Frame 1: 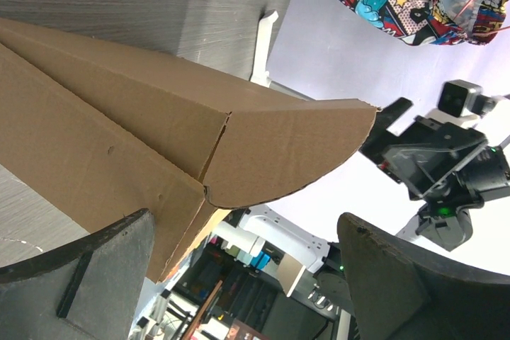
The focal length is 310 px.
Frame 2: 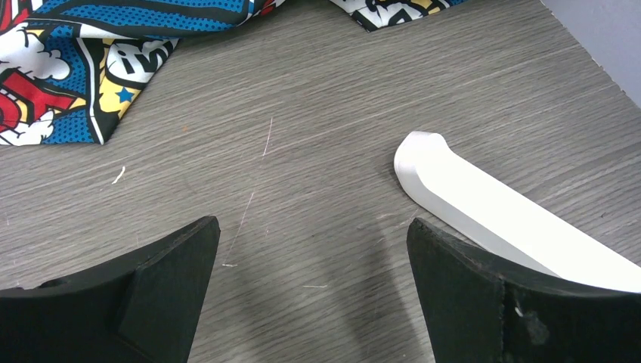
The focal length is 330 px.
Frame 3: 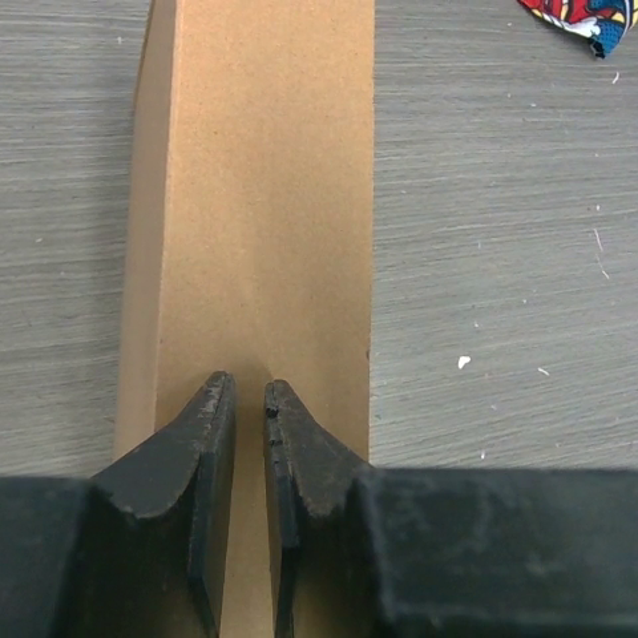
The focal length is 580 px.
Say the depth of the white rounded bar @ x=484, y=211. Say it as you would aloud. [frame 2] seventeen centimetres
